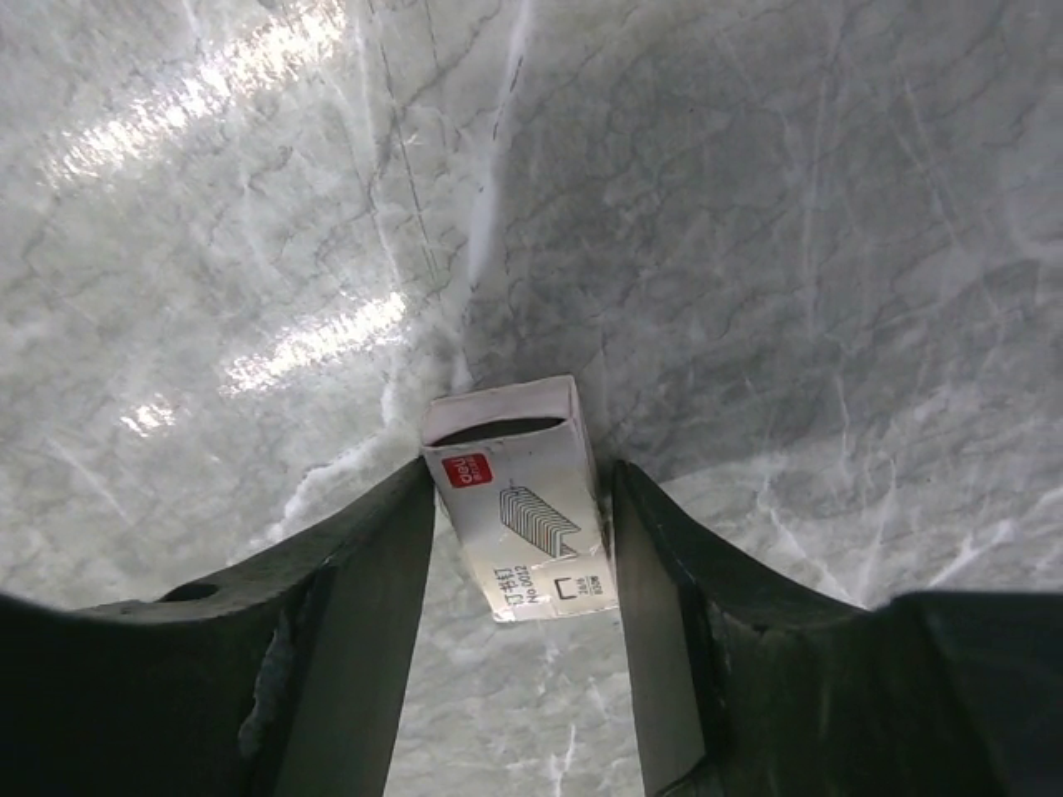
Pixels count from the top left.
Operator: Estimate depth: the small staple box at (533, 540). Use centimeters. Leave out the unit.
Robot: 14
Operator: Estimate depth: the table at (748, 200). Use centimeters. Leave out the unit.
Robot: 11
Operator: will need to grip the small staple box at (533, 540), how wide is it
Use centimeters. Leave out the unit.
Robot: 3
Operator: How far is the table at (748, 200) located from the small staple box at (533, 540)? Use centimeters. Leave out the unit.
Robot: 8
